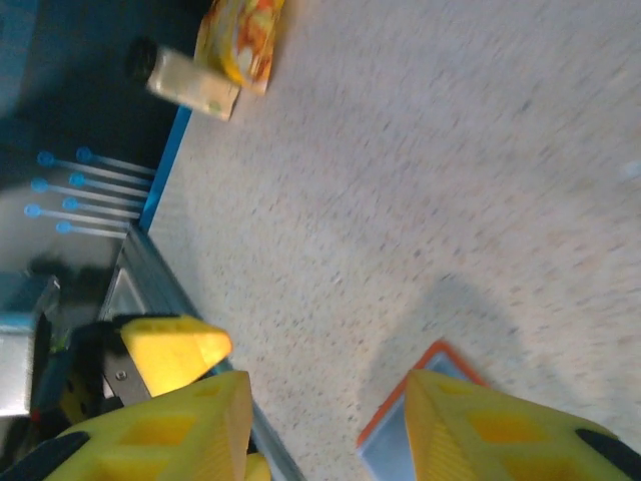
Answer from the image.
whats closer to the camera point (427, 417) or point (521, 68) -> Point (427, 417)
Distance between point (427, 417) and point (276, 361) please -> 0.274 meters
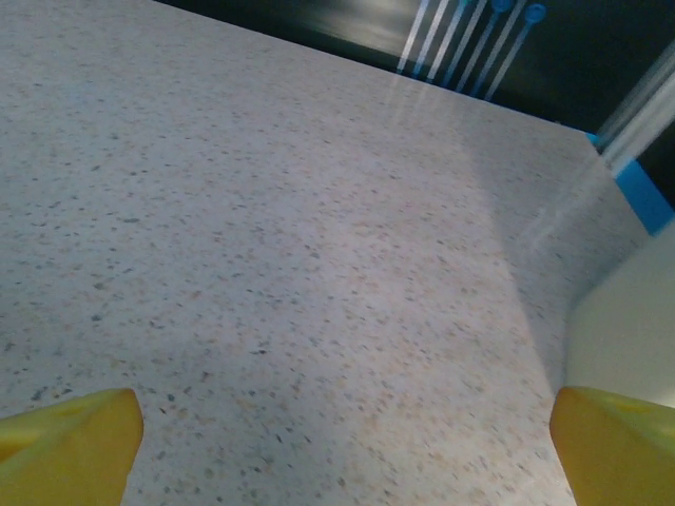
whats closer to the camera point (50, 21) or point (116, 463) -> Point (116, 463)
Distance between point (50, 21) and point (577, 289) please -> 0.448 meters
